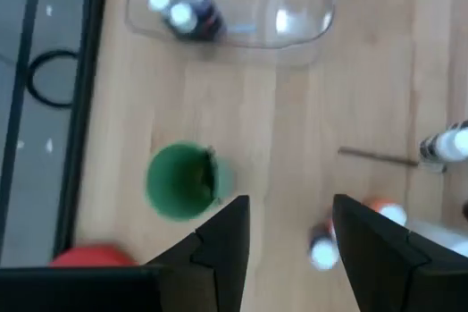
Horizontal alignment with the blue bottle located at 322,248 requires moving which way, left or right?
Right

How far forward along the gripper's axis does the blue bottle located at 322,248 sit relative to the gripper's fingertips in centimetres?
15.5 centimetres

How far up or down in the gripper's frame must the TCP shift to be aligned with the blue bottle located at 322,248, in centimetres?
14.0 centimetres down

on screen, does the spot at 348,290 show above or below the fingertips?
Below

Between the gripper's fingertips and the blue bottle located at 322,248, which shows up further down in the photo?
The blue bottle located at 322,248

